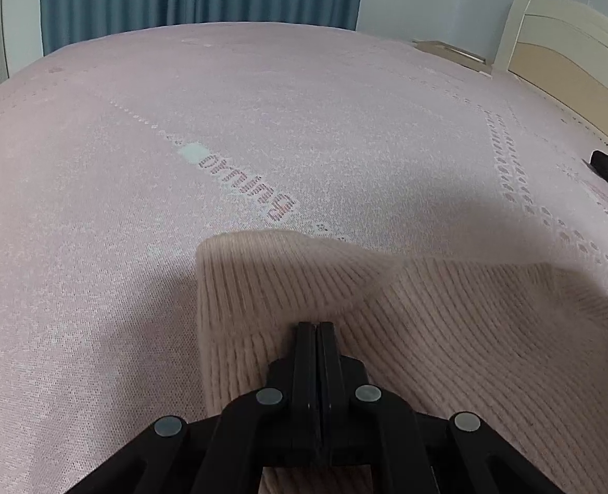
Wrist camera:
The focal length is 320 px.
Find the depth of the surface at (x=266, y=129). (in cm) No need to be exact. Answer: around 29cm
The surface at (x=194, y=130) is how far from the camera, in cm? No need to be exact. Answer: around 28cm
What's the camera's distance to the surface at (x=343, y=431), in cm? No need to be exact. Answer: around 7cm
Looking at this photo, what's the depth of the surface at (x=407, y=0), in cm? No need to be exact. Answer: around 153cm
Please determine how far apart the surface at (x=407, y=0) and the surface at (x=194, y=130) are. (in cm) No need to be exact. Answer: around 208cm
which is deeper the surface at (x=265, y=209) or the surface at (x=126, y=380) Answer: the surface at (x=265, y=209)
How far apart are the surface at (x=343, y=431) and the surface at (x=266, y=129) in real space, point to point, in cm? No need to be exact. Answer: around 28cm
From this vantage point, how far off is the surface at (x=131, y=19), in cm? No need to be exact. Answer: around 127cm
